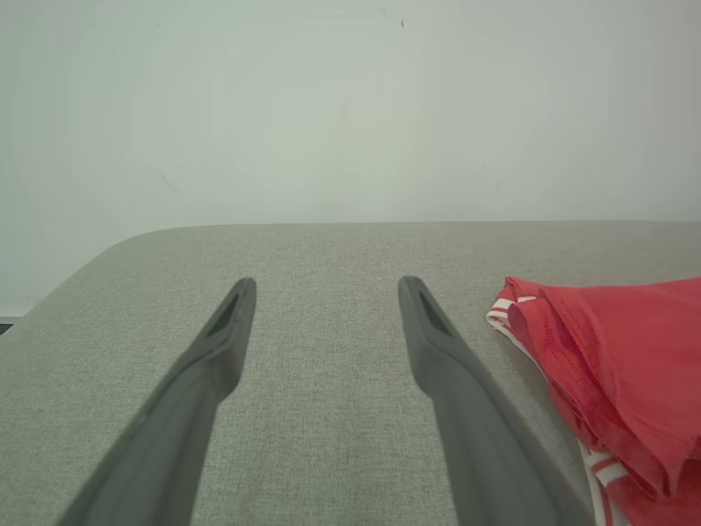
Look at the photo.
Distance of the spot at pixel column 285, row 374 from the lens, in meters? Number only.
0.242

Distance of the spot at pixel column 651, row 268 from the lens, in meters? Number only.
0.369

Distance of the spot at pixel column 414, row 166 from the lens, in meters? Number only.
0.632

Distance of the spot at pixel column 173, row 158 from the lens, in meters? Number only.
0.602

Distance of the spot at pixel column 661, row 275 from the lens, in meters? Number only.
0.356

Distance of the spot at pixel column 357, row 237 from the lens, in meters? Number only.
0.436

